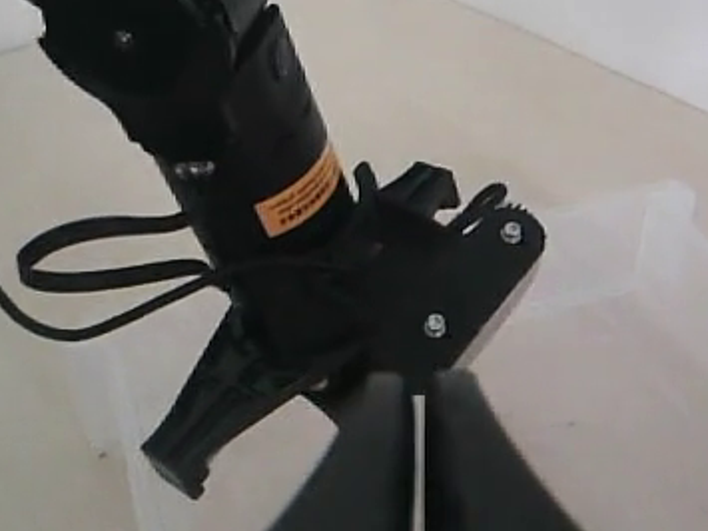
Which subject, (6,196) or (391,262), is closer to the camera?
(391,262)

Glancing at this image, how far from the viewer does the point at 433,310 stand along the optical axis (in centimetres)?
33.5

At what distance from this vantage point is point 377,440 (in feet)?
0.329

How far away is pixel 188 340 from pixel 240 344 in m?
0.222

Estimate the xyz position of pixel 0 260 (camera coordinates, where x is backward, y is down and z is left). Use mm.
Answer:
(-667, -5, 229)

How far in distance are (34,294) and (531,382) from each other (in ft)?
1.025

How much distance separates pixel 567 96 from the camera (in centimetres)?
82.7

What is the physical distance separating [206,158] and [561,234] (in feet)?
1.013

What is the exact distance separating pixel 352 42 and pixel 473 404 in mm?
857

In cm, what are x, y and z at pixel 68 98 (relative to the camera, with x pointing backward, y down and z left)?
(-85.8, -14.4, 24.4)

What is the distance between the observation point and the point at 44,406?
55.6cm

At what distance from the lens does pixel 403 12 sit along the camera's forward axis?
990mm

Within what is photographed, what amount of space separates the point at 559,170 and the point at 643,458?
28.6 centimetres

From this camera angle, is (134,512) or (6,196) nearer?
(134,512)

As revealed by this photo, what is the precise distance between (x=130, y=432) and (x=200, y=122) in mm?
257

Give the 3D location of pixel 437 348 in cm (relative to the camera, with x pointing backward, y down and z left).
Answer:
(-33.1, 2.8, -2.8)

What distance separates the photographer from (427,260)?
34.2 centimetres

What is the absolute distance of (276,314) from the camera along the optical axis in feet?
1.103

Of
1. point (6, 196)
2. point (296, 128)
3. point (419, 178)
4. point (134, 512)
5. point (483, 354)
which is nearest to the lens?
point (296, 128)

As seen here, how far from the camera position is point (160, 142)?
308 mm

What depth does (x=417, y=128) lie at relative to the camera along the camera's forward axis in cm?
79.0

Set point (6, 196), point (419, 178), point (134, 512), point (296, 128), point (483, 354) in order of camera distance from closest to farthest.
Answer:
1. point (296, 128)
2. point (419, 178)
3. point (134, 512)
4. point (483, 354)
5. point (6, 196)

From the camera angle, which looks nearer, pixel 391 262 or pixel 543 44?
pixel 391 262
